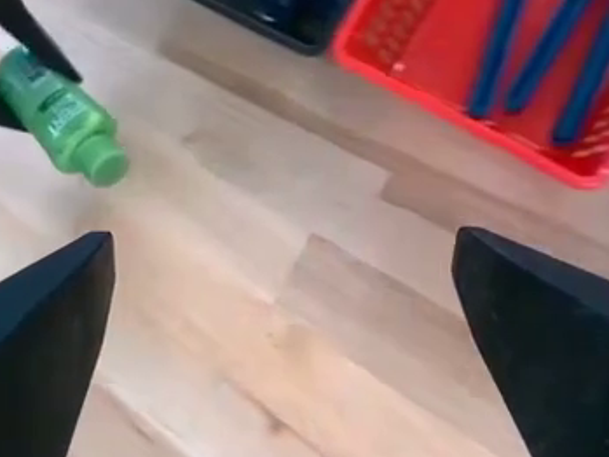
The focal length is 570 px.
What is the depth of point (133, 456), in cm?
30.6
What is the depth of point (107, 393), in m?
0.32
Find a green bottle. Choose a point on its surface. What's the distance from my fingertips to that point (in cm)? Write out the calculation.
Where the fingertips would meet: pixel (298, 262), depth ≈ 10.9 cm
Green bottle: pixel (74, 126), depth ≈ 28.4 cm
Ahead = object depth - fingertip depth = 28.4 - 10.9 = 17.5 cm
Right of the fingertips ≈ -9.5 cm
Down from the fingertips ≈ -3.8 cm
Total distance = sqrt(ahead^2 + right^2 + down^2) = sqrt(17.5^2 + (-9.5)^2 + (-3.8)^2) = 20.3 cm
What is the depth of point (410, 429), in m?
0.26
